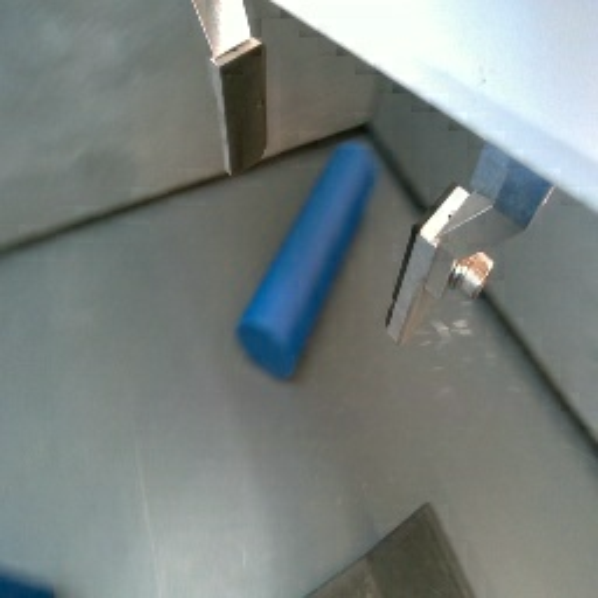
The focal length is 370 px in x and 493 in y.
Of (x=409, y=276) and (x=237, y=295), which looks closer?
(x=409, y=276)

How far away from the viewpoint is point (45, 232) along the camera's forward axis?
28.8 centimetres

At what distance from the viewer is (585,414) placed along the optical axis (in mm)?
218

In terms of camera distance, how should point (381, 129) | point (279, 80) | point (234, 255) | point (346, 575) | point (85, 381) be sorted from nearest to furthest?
1. point (346, 575)
2. point (85, 381)
3. point (234, 255)
4. point (279, 80)
5. point (381, 129)

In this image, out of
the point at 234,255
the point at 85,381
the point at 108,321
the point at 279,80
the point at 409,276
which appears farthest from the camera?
the point at 279,80

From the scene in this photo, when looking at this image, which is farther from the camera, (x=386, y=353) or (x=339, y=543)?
(x=386, y=353)

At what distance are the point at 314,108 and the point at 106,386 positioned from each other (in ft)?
0.817

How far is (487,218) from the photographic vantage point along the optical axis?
98mm

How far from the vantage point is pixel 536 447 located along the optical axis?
0.724 ft

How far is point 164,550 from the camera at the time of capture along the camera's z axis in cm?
19.2

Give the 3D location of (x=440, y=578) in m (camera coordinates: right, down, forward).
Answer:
(0.065, 0.092, 0.160)

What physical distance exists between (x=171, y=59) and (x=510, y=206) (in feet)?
0.938

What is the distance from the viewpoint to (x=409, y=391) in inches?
9.32

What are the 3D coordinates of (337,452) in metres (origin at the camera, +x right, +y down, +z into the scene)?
(0.027, 0.067, 0.218)

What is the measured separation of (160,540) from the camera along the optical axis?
0.636ft

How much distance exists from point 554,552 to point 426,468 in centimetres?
7.0

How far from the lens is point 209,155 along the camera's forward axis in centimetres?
31.7

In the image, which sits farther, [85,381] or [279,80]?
[279,80]

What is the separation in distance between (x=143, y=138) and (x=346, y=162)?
16.6cm

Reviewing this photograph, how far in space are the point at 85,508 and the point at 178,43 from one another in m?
0.263

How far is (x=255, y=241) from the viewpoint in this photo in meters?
0.295

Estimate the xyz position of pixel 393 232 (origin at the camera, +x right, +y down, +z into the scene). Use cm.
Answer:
(8.4, -4.3, 30.3)

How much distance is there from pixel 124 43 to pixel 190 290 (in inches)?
6.20
